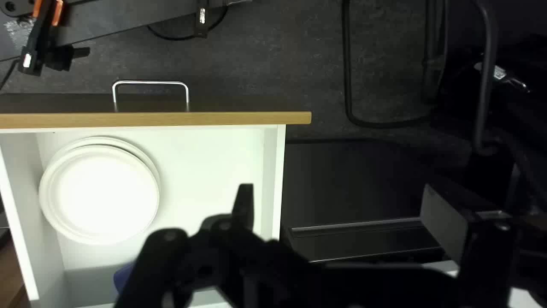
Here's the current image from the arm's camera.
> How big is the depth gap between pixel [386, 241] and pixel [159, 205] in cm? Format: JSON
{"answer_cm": 8.6}
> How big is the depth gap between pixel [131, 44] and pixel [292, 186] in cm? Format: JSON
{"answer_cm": 23.6}
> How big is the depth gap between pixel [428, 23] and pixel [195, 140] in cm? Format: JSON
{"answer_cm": 69.4}
